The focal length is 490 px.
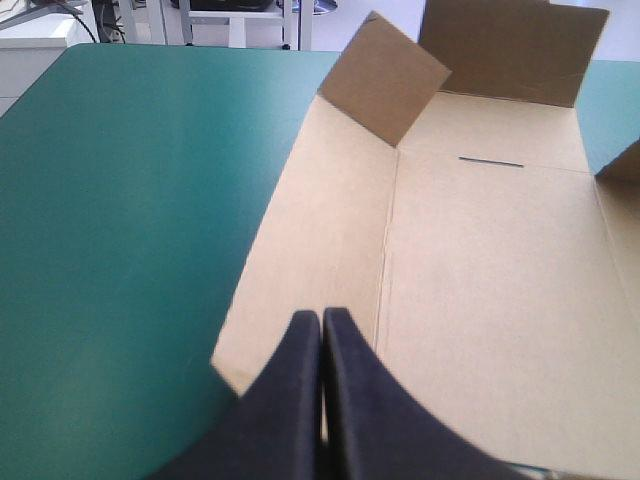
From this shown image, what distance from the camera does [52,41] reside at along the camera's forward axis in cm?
119.2

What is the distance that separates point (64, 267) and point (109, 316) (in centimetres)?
6.7

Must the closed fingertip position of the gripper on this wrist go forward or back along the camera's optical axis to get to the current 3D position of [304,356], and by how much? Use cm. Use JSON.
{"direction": "back", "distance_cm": 2.8}

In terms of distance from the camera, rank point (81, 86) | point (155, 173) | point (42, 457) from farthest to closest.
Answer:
point (81, 86), point (155, 173), point (42, 457)

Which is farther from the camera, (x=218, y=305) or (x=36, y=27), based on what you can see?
(x=36, y=27)

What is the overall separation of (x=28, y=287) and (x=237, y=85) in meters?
0.373

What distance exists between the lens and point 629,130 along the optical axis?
1.927 ft

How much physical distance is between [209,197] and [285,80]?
10.56 inches

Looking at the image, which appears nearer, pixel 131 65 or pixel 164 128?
pixel 164 128

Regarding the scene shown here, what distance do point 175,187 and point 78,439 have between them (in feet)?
0.791

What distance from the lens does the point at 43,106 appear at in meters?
0.577

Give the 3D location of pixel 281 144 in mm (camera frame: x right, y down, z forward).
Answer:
(-37, -76, 534)

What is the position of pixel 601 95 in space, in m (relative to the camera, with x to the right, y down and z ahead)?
(0.375, -0.157, 0.658)

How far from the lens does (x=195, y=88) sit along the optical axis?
63.1 cm

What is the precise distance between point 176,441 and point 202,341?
0.067 metres

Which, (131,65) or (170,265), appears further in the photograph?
(131,65)

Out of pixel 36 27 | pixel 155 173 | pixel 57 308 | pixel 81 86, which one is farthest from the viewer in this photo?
pixel 36 27

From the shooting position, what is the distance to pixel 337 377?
0.086 meters

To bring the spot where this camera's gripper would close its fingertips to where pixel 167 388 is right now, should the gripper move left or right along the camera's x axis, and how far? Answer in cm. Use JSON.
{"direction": "left", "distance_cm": 9.2}

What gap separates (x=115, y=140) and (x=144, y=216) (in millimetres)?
139

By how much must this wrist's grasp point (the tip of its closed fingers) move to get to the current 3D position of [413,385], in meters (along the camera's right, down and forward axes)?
(0.054, 0.066, 0.164)

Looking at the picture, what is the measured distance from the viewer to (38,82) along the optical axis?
623mm

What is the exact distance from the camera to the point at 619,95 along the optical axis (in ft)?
2.164

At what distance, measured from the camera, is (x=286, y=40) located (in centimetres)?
239.1

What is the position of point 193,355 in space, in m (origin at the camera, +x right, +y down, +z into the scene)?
(-0.080, 0.092, 0.324)

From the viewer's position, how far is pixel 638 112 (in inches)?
24.52

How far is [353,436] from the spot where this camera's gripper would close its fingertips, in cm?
5.2
